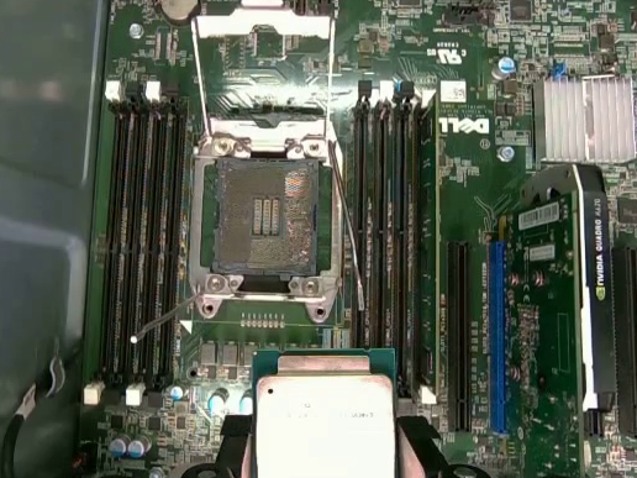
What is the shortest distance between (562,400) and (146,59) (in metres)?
0.247

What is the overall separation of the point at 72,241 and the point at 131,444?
101 millimetres

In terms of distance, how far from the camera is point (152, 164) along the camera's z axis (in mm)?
245

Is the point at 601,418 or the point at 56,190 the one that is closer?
the point at 56,190

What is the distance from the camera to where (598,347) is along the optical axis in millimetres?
177

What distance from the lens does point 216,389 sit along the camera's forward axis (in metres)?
0.239

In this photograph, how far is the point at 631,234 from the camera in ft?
0.826

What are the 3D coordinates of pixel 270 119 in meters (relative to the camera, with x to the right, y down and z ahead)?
(-0.025, -0.062, 0.250)

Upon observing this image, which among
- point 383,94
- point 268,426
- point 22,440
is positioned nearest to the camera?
point 268,426

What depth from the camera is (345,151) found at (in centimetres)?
25.1

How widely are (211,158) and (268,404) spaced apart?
0.465 feet

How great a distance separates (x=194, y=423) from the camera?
23.8cm

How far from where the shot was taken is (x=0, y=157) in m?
0.172

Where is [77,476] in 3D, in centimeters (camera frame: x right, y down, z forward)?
(-11.6, 11.4, 22.8)

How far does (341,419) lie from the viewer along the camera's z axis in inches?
5.59

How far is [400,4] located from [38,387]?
0.258 m

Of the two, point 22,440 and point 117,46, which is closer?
point 22,440

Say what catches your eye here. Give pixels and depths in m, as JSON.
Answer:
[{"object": "black expansion card", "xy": [584, 282], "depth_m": 0.179}, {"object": "finned heatsink", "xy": [584, 117], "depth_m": 0.245}, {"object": "cpu", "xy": [320, 432], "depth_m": 0.142}]
